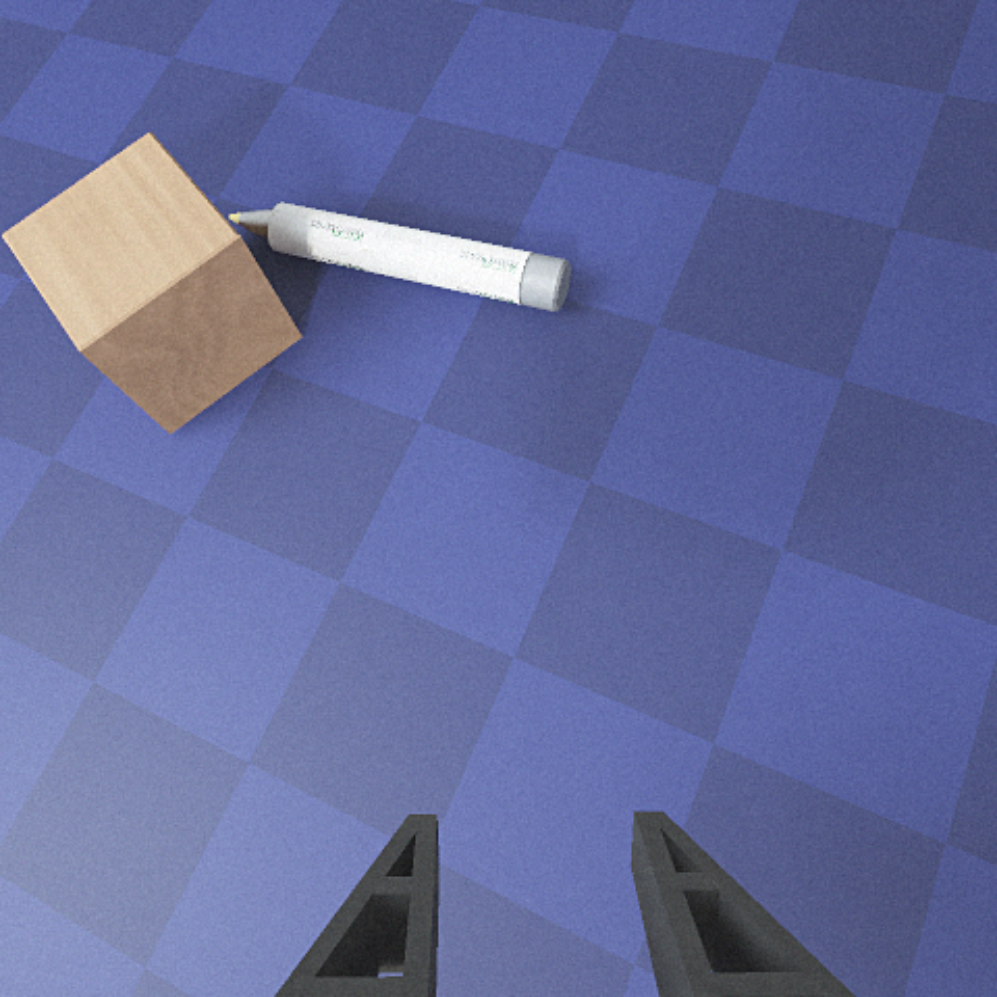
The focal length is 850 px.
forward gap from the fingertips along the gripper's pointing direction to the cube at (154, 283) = 11.4 cm.
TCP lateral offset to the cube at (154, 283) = Left by 9.5 cm.
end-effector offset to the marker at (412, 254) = Left by 2.8 cm, up by 8.7 cm, forward by 15.5 cm.
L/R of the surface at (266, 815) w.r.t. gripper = Left.
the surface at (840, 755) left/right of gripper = Right.
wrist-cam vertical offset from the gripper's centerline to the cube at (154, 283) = Up by 8.2 cm.
